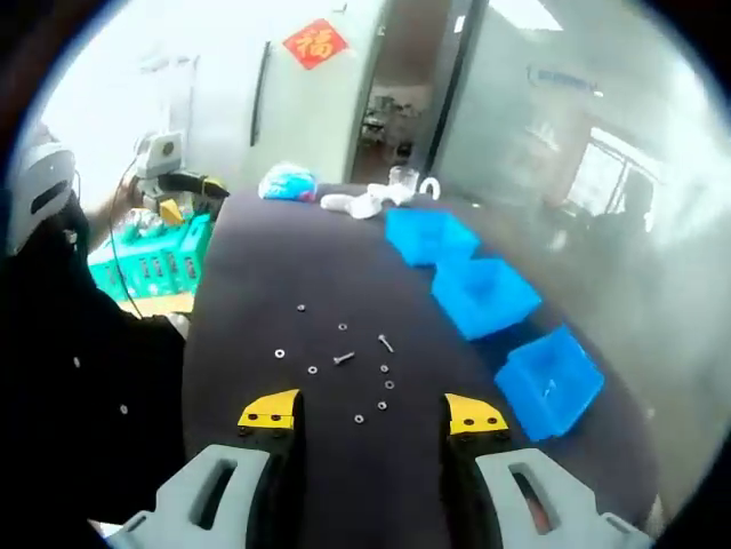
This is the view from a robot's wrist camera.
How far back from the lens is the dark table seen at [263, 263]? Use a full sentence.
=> The distance from the camera to the dark table seen at [263, 263] is 34.3 cm.
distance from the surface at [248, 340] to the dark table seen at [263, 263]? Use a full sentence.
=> As the crow flies, the surface at [248, 340] to the dark table seen at [263, 263] is 14.3 cm.
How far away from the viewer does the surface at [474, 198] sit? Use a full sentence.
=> The camera sees the surface at [474, 198] at a depth of 69.1 cm.
